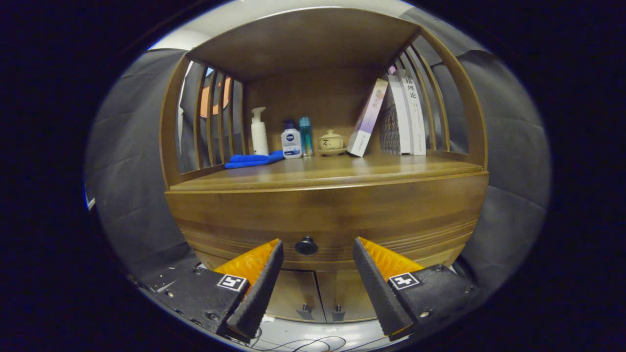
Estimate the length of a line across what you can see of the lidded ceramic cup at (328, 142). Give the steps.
True span ≈ 7.3 cm
Edges: (317, 144), (343, 140)
Span in pixels = sqrt((343 - 317)^2 + (144 - 140)^2) = 26 px
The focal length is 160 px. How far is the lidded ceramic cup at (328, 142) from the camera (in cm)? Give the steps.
Distance from the camera = focal length * true span / span in pixels = 160 * 7.3 / 26 = 44.9 cm
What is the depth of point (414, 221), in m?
0.154
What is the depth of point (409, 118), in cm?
29.9
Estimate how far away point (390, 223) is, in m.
0.157
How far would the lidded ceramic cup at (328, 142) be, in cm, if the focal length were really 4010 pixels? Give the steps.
Distance from the camera = focal length * true span / span in pixels = 4010 * 7.3 / 26 = 1125.9 cm
